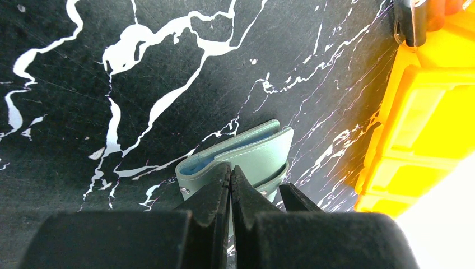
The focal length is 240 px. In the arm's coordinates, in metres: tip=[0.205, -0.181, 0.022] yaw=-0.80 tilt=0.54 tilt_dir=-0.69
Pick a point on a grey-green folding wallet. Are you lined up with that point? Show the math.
Grey-green folding wallet: at (256, 149)
Where the gripper would land: (221, 155)
Offset right in the image ≈ 0.020 m
Offset up in the image ≈ 0.003 m
Image right, in the arm's axes = (cos(yaw), sin(yaw)) = (cos(-0.80), sin(-0.80)) = (0.697, -0.717)
Image up, in the arm's axes = (-sin(yaw), cos(yaw)) = (0.717, 0.697)
Move = offset right × image right + offset up × image up = 0.020 × (0.697, -0.717) + 0.003 × (0.717, 0.697) = (0.016, -0.012) m
New position = tip + move = (0.205, -0.181) + (0.016, -0.012) = (0.221, -0.193) m
Distance to move = √(0.016² + (-0.012)²) = 0.02000 m
Lined up (within 0.02 m)? 0.02000 ≥ 0.02, so no
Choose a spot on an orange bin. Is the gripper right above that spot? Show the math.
Orange bin: at (423, 138)
Where the gripper would land: (221, 155)
Offset right in the image ≈ 0.193 m
Offset up in the image ≈ -0.047 m (as if seen from straight overhead; perspective puts the point's pixel above the landing spot)
Image right, in the arm's axes = (cos(yaw), sin(yaw)) = (cos(-0.80), sin(-0.80)) = (0.697, -0.717)
Image up, in the arm's axes = (-sin(yaw), cos(yaw)) = (0.717, 0.697)
Move = offset right × image right + offset up × image up = 0.193 × (0.697, -0.717) + (-0.047) × (0.717, 0.697) = (0.101, -0.171) m
New position = tip + move = (0.205, -0.181) + (0.101, -0.171) = (0.306, -0.352) m
Distance to move = √(0.101² + (-0.171)²) = 0.199 m
Lined up (within 0.02 m)? 0.199 ≥ 0.02, so no
